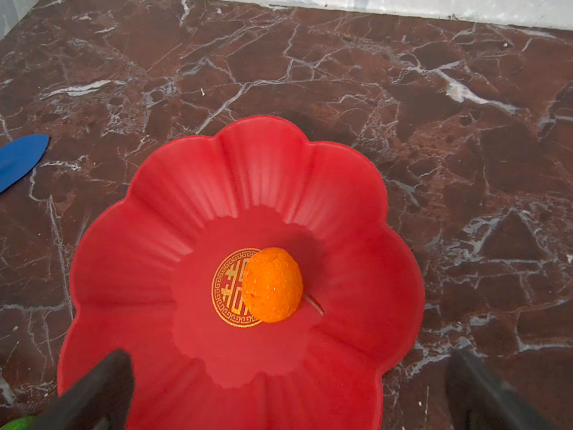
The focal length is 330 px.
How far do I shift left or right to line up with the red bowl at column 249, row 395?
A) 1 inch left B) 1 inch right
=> A)
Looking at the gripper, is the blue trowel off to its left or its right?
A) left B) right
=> A)
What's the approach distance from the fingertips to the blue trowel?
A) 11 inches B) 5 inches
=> A)
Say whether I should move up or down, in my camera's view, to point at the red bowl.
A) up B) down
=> B)
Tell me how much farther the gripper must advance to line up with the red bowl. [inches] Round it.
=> 3 inches.
